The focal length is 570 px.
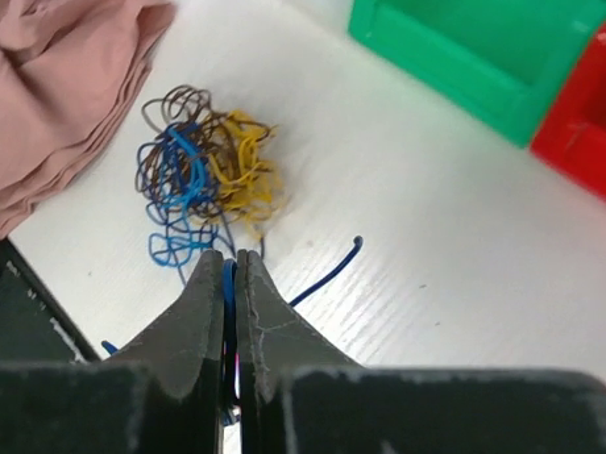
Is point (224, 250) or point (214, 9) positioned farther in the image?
point (214, 9)

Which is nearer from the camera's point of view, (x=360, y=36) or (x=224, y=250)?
(x=360, y=36)

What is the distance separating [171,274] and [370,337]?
0.138m

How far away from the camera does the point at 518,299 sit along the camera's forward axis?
299mm

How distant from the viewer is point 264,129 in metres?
0.334

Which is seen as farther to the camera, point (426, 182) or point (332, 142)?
point (332, 142)

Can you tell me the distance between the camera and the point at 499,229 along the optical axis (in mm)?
310

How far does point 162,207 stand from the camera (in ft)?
1.106

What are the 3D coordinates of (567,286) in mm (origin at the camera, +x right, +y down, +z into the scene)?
(127, 28, 294)

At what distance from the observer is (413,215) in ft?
1.071

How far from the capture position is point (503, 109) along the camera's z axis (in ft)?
0.935

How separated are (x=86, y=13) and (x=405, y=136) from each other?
0.907 ft

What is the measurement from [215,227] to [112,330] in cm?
10.3

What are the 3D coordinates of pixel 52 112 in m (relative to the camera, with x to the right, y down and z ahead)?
(-0.199, -0.091, 0.428)

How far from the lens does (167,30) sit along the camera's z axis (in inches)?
16.63

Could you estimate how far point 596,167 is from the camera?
265mm

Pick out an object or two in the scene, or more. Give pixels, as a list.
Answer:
- dark blue strand (336,271)

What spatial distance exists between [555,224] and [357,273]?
103mm
